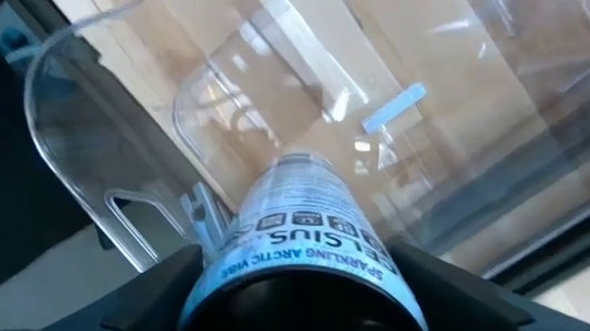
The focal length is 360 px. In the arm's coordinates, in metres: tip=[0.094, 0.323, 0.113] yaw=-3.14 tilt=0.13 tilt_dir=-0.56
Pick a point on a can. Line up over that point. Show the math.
Can: pixel (299, 297)
Going straight down, the gripper lands at: (299, 257)
Error right in the picture ≈ 0.000 m
Error up in the picture ≈ 0.012 m, after correcting for the viewing angle (in raw pixels, the point is below the landing spot)
Picture right, in the arm's axes = (cos(yaw), sin(yaw)) = (cos(-3.14), sin(-3.14)) = (-1.000, -0.002)
Picture up, in the arm's axes = (-sin(yaw), cos(yaw)) = (0.002, -1.000)
Move = error right · picture right + error up · picture up = 0.000 · (-1.000, -0.002) + 0.012 · (0.002, -1.000) = (0.000, -0.012) m
Target = tip + move = (0.094, 0.323) + (0.000, -0.012) = (0.094, 0.311) m
Length of the move = √(0.000² + (-0.012)²) = 0.012 m
Lined up to begin with (within 0.02 m)? 0.012 < 0.02, so yes
